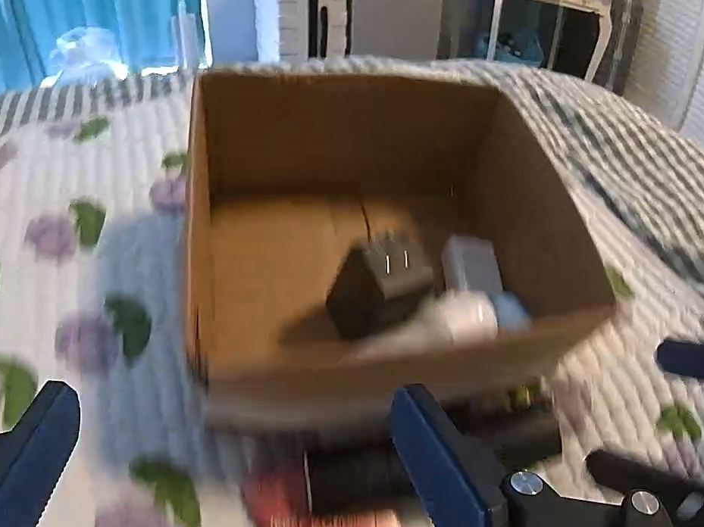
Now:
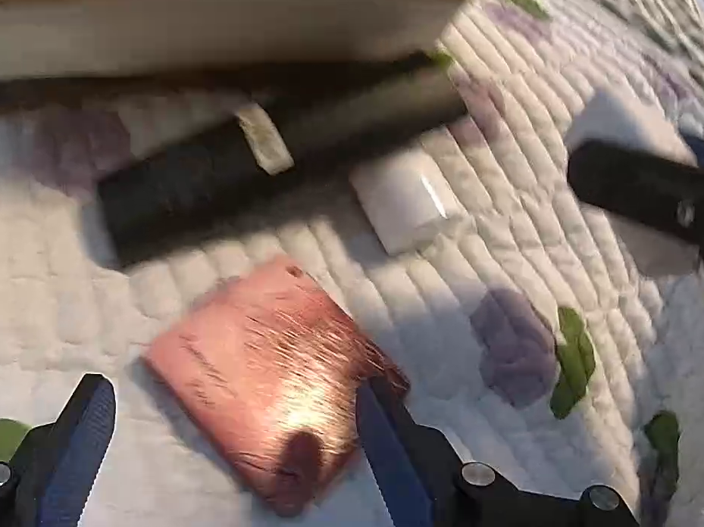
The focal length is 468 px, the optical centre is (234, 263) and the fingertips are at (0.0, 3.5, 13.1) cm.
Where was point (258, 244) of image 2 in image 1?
out of view
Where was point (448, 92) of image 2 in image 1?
[552, 431]
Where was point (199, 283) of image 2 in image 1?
out of view
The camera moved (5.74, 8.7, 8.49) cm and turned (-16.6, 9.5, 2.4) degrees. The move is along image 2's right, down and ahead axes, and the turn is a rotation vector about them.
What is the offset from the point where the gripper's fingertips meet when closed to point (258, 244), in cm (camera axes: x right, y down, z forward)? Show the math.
In image 1: out of view, so can't triangulate
Depth ≈ 17.8 cm
Right of the camera = (x − centre x) × depth / focal length = (258 − 234) × 17.8 / 468 = 0.9 cm
Down from the camera = (y − centre y) × depth / focal length = (244 − 263) × 17.8 / 468 = -0.7 cm
From the fingertips = (right, down, depth) − fingertips = (0.9, -0.7, 17.8) − (0.0, 3.5, 13.1) = (0.9, -4.2, 4.7) cm
Is that point where the fingertips would close? no
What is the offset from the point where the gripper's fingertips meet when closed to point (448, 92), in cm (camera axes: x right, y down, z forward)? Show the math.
In image 1: (552, 431)
Lens distortion: too large to triangulate
Depth ≈ 16.0 cm
Right of the camera ≈ 8.3 cm
Down from the camera ≈ -6.7 cm
From the fingertips = (right, down, depth) − fingertips = (8.3, -6.7, 16.0) − (0.0, 3.5, 13.1) = (8.3, -10.2, 2.9) cm
Is that point where the fingertips would close? no
